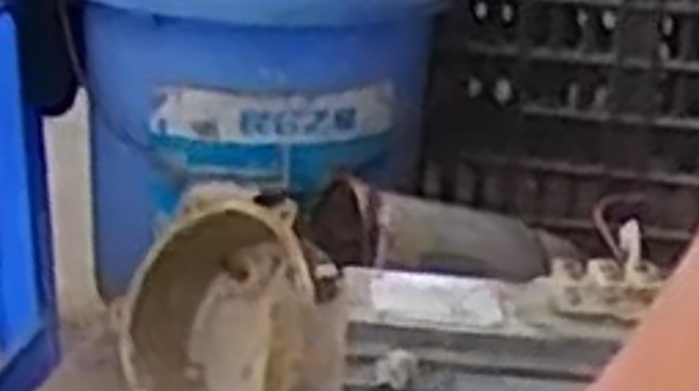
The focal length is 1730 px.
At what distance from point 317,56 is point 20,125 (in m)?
0.26

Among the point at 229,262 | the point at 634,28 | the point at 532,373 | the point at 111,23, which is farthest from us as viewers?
the point at 634,28

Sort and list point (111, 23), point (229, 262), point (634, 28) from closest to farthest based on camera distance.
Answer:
point (229, 262)
point (111, 23)
point (634, 28)

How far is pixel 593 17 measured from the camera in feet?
4.50

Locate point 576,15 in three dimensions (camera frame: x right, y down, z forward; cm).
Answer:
(17.7, -14.1, 137.8)

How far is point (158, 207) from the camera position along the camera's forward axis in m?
1.24

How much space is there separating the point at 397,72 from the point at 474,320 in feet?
1.50

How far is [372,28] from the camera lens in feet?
3.82

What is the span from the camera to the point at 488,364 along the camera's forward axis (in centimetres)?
72.8

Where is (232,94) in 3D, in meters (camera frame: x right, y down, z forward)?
(-0.079, -0.068, 1.169)

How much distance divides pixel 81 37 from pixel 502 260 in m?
0.41

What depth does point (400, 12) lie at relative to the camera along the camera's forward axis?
116.8 cm

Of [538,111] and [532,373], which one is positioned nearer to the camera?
[532,373]

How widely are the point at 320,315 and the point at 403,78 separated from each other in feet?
1.53

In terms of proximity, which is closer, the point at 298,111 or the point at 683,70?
the point at 298,111

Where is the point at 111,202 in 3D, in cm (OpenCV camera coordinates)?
(-18.2, 0.5, 131.4)

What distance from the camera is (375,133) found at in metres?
1.19

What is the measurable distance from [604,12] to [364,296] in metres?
0.66

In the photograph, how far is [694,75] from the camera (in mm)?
1367

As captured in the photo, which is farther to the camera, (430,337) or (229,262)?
(229,262)

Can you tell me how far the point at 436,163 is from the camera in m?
1.46

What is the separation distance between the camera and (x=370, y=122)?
1.19 m

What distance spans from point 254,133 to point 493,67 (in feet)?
1.02
